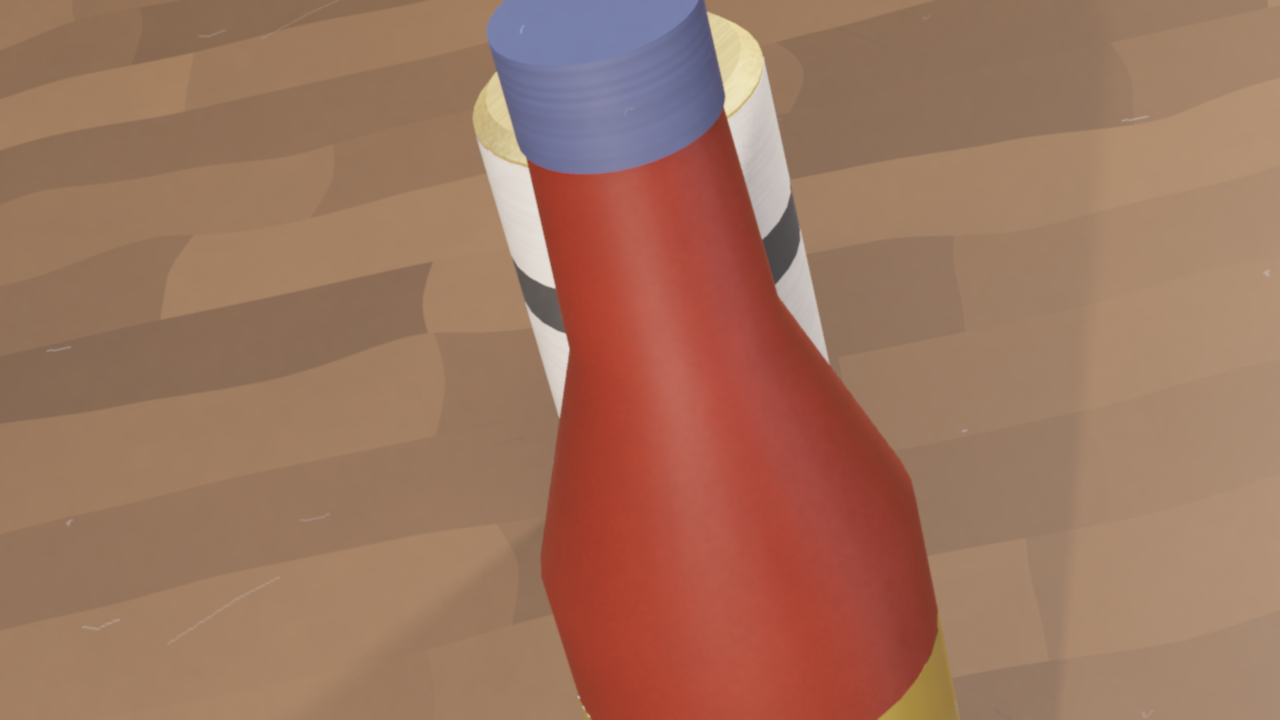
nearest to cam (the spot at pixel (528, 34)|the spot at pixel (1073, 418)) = The spot at pixel (528, 34)
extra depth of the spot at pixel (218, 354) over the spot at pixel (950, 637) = 16 centimeters
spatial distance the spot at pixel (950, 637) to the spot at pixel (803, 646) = 20 centimeters
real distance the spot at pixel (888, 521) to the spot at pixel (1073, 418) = 25 centimeters
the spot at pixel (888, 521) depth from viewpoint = 38 centimeters
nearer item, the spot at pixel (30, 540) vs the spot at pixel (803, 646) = The spot at pixel (803, 646)
